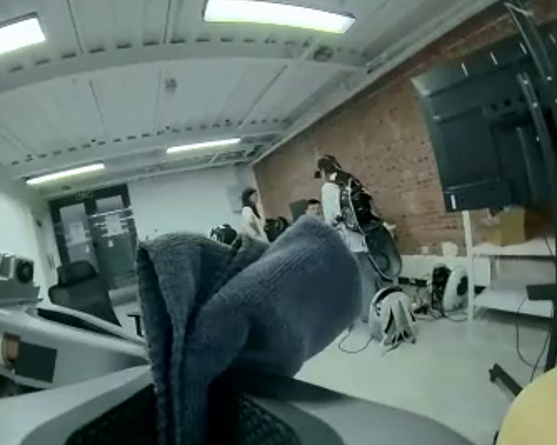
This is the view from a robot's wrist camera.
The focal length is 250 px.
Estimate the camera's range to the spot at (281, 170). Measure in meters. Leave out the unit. 5.147
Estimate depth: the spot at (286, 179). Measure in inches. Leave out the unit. 198.9
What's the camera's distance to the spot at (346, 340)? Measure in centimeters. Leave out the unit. 207.0
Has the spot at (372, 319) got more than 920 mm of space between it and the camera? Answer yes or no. Yes.
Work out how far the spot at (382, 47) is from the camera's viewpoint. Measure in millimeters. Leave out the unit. 2705
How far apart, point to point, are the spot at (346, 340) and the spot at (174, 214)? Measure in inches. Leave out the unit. 151.3
